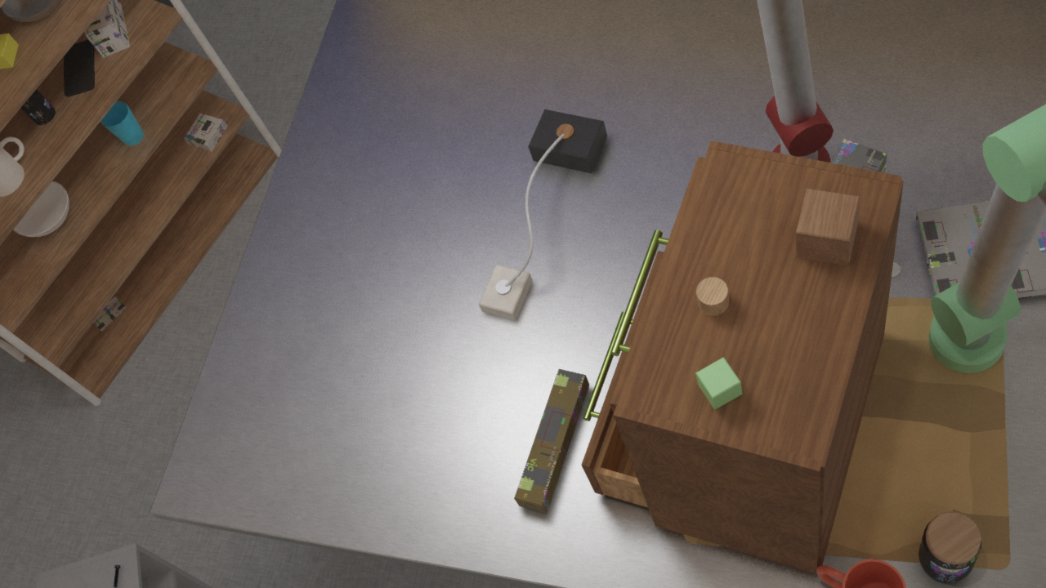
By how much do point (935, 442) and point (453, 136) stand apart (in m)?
0.903

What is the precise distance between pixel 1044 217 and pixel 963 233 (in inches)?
4.41

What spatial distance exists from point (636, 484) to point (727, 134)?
2.067 ft

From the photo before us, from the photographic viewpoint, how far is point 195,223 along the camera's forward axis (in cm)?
319.1

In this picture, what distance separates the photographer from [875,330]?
1.480 meters

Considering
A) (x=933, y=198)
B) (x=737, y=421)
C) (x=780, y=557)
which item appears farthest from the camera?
(x=933, y=198)

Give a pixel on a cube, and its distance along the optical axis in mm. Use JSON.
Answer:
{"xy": [719, 383], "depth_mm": 1238}

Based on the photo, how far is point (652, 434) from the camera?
4.242ft

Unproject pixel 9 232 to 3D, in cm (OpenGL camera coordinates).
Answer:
(-109.4, 13.1, -256.7)

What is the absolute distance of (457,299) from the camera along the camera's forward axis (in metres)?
1.861

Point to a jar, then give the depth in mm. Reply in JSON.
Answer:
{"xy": [949, 546], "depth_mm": 1448}

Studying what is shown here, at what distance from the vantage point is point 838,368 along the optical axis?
1254mm

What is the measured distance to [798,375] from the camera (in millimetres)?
1260

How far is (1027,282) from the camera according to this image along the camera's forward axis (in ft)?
5.444

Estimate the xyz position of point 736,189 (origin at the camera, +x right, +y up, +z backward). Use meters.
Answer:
(0.244, 0.120, -1.378)

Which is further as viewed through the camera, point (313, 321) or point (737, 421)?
point (313, 321)

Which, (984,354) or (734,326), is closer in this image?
(734,326)

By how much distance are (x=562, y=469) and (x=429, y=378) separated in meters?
0.255

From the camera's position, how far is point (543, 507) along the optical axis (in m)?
1.647
